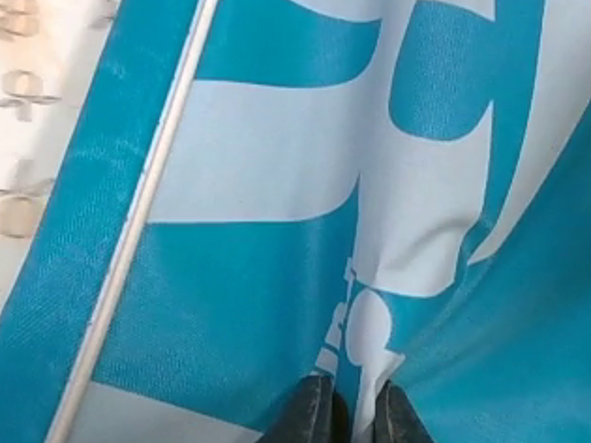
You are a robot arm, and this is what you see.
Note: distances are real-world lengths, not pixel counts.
The vector from the spot at pixel (57, 87) to the spot at pixel (51, 256) has a length of 3.5 cm.
From the viewpoint of this photo, the spot at pixel (23, 186) is 15.6 cm away.
In camera coordinates, the spot at pixel (415, 132) has a depth of 16.0 cm.
The photo places the spot at pixel (513, 331) at a depth of 17.2 cm.
The photo places the spot at pixel (57, 87) at a depth of 16.0 cm.
